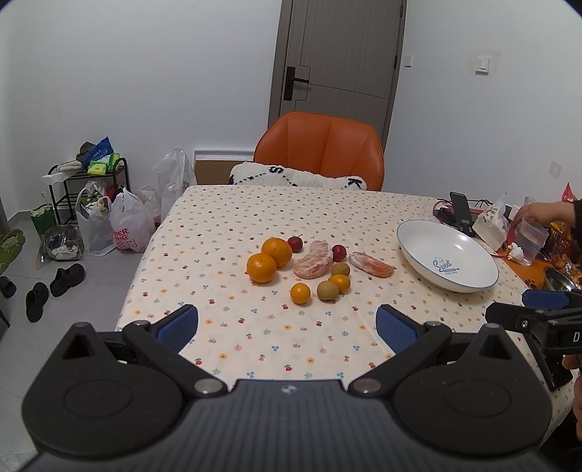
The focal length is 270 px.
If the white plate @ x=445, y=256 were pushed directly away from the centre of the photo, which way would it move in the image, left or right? right
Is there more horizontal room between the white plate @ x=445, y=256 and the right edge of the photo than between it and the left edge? no
